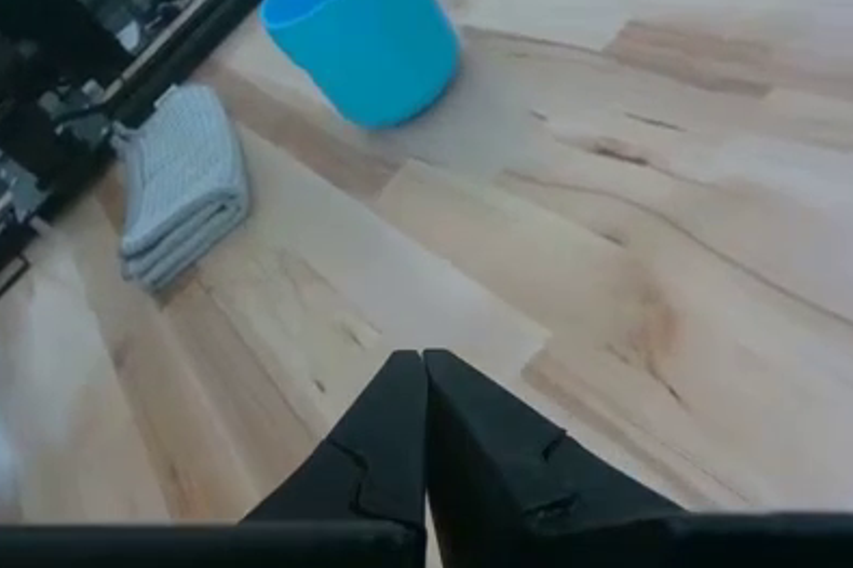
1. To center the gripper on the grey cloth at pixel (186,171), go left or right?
Left
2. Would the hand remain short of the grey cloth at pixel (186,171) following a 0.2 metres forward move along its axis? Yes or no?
Yes
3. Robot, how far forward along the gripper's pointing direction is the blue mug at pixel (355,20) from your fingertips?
27.9 centimetres
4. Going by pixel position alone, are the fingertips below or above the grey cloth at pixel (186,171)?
Below
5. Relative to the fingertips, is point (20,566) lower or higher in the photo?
Lower
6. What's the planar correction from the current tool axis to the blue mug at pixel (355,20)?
0.8 centimetres left; 4.2 centimetres up
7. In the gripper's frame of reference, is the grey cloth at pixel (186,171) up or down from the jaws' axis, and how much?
6.4 centimetres down
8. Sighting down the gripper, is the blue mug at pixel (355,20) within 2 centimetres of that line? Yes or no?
No
